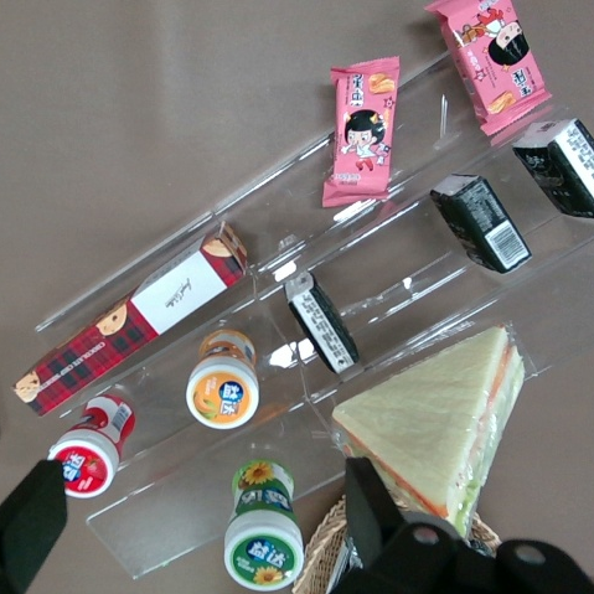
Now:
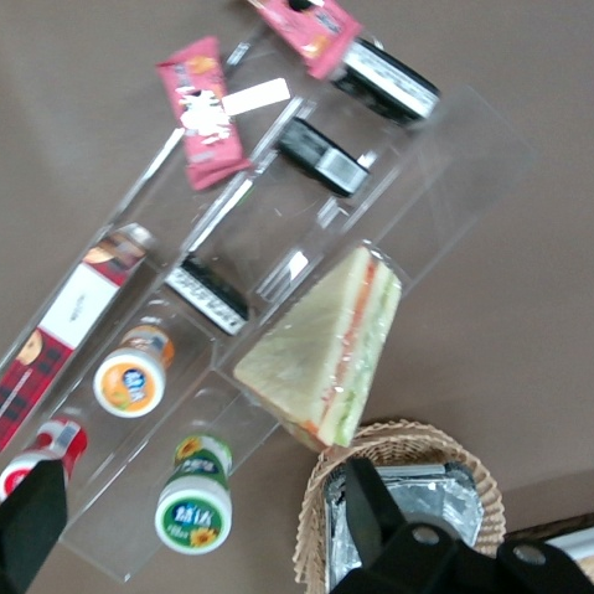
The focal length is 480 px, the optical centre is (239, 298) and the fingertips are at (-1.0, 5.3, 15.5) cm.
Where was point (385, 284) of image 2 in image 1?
[515, 370]
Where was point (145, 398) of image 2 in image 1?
[235, 414]
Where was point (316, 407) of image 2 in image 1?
[451, 492]
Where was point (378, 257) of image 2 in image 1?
[513, 340]
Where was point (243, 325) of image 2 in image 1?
[350, 366]
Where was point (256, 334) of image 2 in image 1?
[365, 380]
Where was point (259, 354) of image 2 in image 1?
[370, 404]
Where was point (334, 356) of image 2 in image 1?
[471, 440]
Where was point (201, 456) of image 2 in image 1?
[275, 488]
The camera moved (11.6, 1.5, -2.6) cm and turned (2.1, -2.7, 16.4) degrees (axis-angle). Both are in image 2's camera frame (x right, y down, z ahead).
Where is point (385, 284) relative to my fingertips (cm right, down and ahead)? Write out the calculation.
Match in image 1: (515, 370)
Lens distortion: small
With the camera's turn undone = (515, 370) rotated by (-2.1, 2.7, -16.4) degrees = (559, 303)
Shift in x = 559 - 385 = 174 px
Pixels from centre = 559 - 239 = 320 px
Depth = (focal length * move right - pixels from centre * move ahead) / shift = (480 * 11.6 - 320 * (-2.6)) / 174 = (5568 - (-832)) / 174 = 6400 / 174 = 36.8 cm
Right of the camera = (x - centre x) * depth / focal length = (385 - 239) * 36.8 / 480 = 11.2 cm
Down from the camera = (y - centre y) * depth / focal length = (284 - 298) * 36.8 / 480 = -1.1 cm
From the fingertips = (right, down, depth) - fingertips = (11.2, -1.1, 36.8) - (-1.0, 5.3, 15.5) = (12.2, -6.4, 21.3) cm
Between the fingers? no
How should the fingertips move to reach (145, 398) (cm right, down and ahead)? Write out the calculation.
Match in image 1: (235, 414)
Lens distortion: small
With the camera's turn undone = (235, 414) rotated by (-2.1, 2.7, -16.4) degrees = (293, 426)
Shift in x = 293 - 145 = 148 px
Pixels from centre = 293 - 239 = 54 px
Depth = (focal length * move right - pixels from centre * move ahead) / shift = (480 * 11.6 - 54 * (-2.6)) / 148 = (5568 - (-140.4)) / 148 = 5708.4 / 148 = 38.6 cm
Right of the camera = (x - centre x) * depth / focal length = (145 - 239) * 38.6 / 480 = -7.6 cm
Down from the camera = (y - centre y) * depth / focal length = (398 - 298) * 38.6 / 480 = 8.0 cm
From the fingertips = (right, down, depth) - fingertips = (-7.6, 8.0, 38.6) - (-1.0, 5.3, 15.5) = (-6.6, 2.7, 23.1) cm
Between the fingers? no
